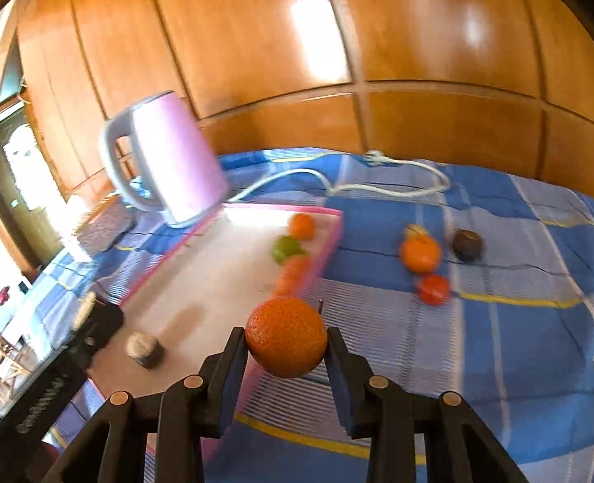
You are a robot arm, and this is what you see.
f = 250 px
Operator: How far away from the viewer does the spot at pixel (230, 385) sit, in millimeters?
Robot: Around 77 millimeters.
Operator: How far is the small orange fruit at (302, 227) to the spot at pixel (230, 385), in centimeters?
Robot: Estimated: 22.6 centimeters.
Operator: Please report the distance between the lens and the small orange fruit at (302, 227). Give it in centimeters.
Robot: 29.1 centimeters or so.
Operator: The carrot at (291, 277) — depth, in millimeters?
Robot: I'd say 220 millimeters.
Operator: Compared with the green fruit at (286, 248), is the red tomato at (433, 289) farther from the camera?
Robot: no
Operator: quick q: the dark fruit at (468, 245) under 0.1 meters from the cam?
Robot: no
